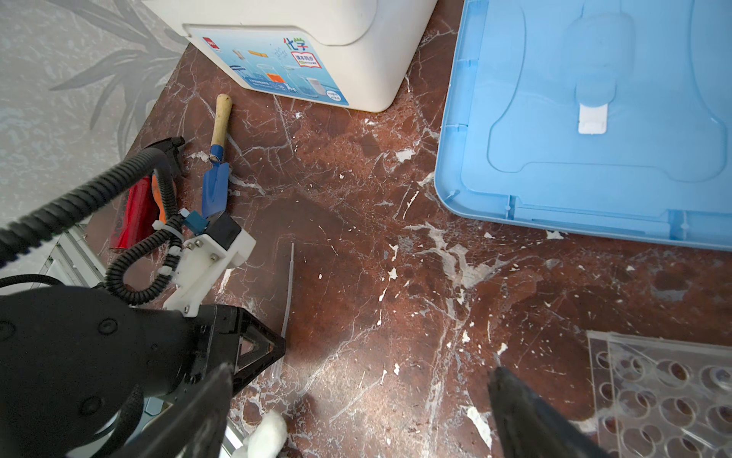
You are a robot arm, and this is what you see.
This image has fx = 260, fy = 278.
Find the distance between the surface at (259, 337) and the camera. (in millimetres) Approx. 244 mm.
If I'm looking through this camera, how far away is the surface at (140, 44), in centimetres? Approx. 52.6 cm.
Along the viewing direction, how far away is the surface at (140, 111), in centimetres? Approx. 56.4 cm.
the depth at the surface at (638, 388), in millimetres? Approx. 177 mm.
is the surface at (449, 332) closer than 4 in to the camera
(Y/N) N.
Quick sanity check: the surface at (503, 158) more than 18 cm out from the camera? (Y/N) Y.
